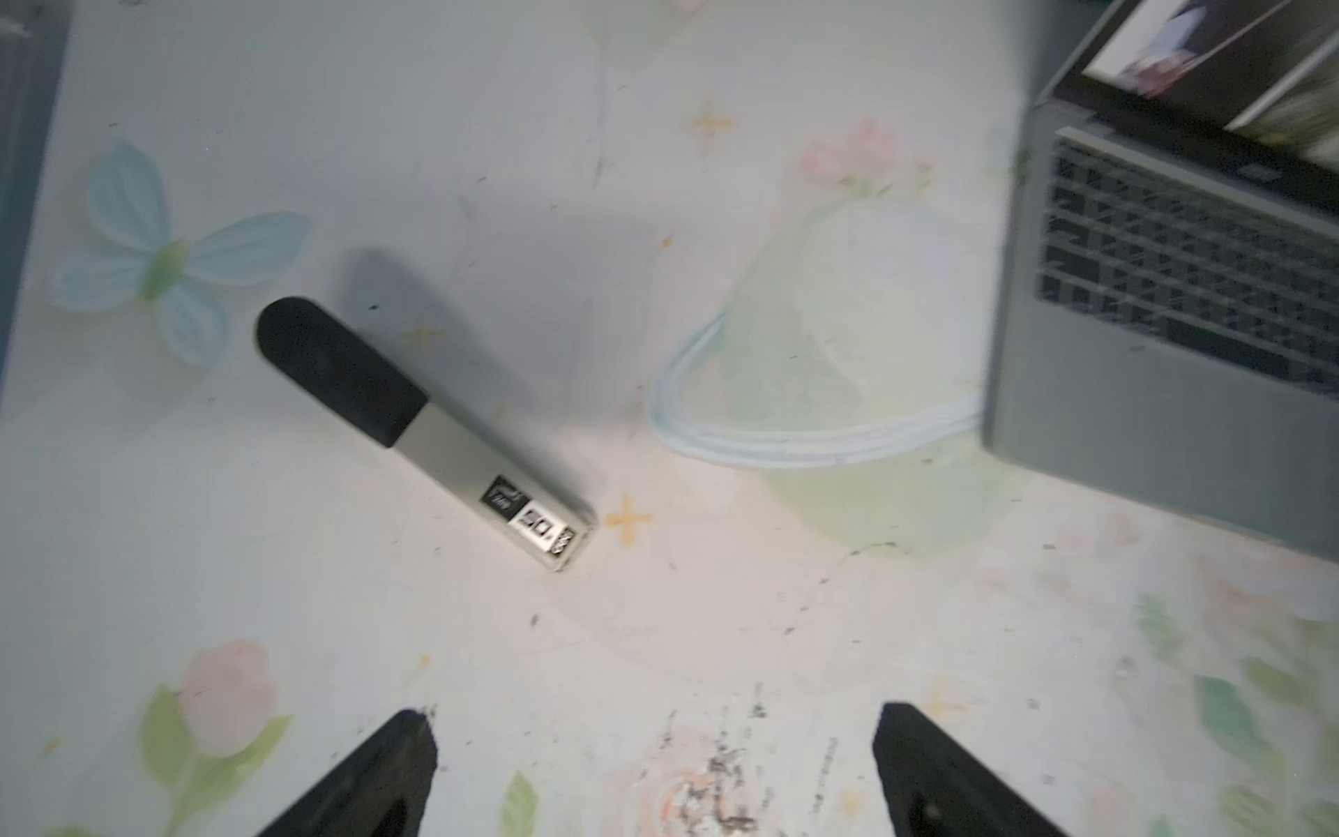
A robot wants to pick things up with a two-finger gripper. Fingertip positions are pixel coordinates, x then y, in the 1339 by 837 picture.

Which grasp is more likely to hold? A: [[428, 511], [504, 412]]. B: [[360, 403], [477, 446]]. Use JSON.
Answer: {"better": "A", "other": "too_narrow"}

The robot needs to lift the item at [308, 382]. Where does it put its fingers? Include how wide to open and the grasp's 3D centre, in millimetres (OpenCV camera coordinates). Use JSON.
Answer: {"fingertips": [[409, 490], [481, 401]], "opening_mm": 47, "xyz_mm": [-93, -1, 209]}

